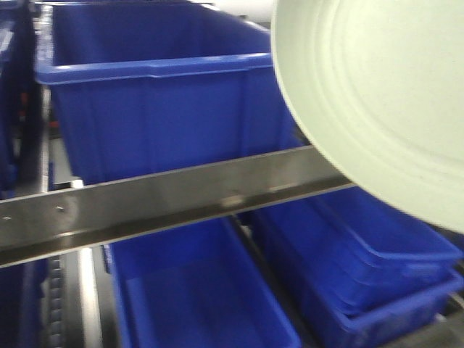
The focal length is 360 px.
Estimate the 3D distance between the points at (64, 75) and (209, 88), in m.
0.176
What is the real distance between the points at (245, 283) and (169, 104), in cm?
54.9
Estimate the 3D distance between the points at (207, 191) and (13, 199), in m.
0.253
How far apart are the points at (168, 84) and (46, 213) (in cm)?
22.7
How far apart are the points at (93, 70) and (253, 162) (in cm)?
26.4
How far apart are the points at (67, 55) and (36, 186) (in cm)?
45.6
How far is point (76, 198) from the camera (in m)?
0.463
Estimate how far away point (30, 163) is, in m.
0.494
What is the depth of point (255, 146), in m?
0.560
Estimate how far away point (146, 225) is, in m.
0.542
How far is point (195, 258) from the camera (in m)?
1.068
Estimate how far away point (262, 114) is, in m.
0.533
